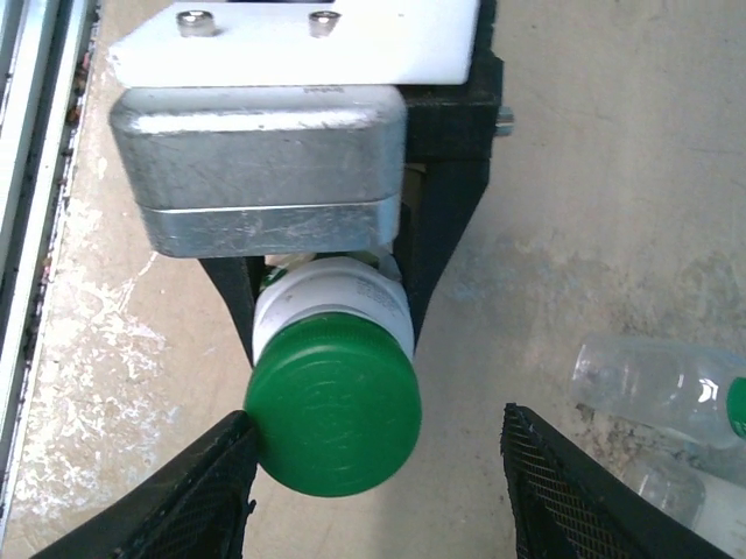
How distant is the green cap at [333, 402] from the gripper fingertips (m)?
0.012 m.

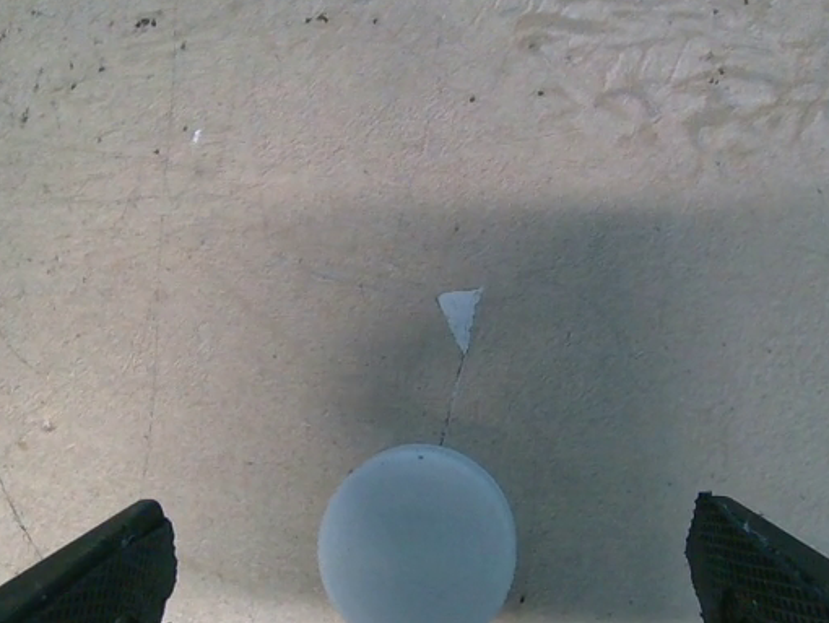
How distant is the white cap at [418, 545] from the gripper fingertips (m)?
0.026 m.

